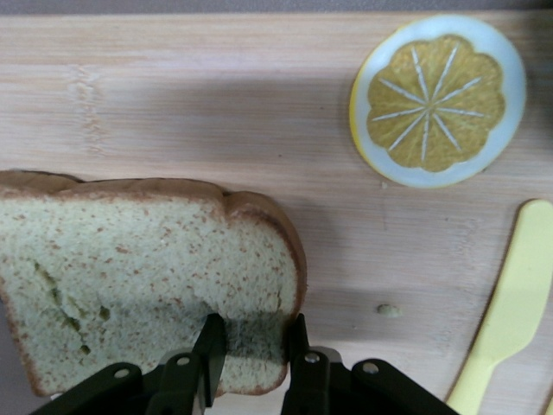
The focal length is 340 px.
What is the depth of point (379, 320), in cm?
15.9
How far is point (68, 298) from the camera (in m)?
0.15
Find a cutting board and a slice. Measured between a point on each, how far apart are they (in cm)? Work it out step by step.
Cutting board: pixel (227, 99), depth ≈ 12.9 cm
Slice: pixel (438, 95), depth ≈ 11.5 cm
Gap across the image ≈ 7.5 cm
Depth gap = 12.9 − 11.5 = 1.4 cm
Distance = √(gap across the image² + depth gap²) = √(7.5² + 1.4²) = 7.6 cm
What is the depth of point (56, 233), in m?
0.14
